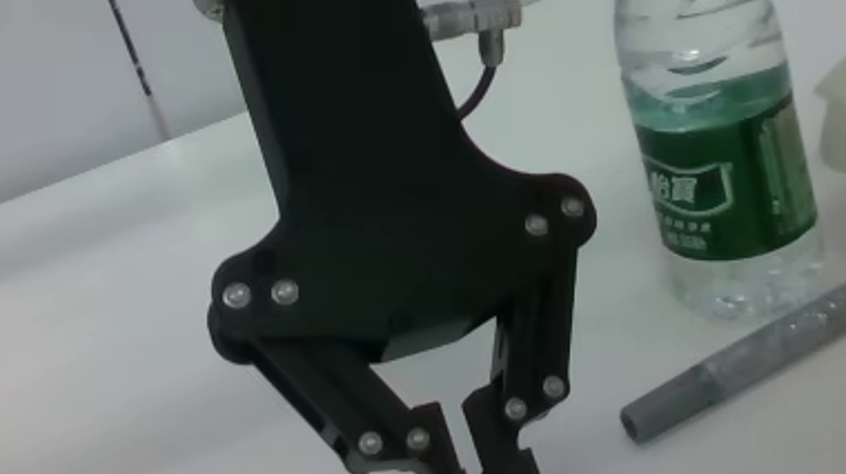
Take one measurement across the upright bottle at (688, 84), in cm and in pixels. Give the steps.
Actual size ≈ 5.7 cm
Endpoints: (627, 97), (786, 65)
Size in the image = √((786 - 627)² + (97 - 65)²) = 162 px
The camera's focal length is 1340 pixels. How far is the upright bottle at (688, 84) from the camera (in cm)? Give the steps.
Depth = focal length · actual size / size in the image = 1340 · 5.7 / 162 = 47.1 cm
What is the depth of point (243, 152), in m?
0.829
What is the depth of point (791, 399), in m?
0.451
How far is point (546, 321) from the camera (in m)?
0.320
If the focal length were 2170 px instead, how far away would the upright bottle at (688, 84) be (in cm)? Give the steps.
Depth = focal length · actual size / size in the image = 2170 · 5.7 / 162 = 76.4 cm
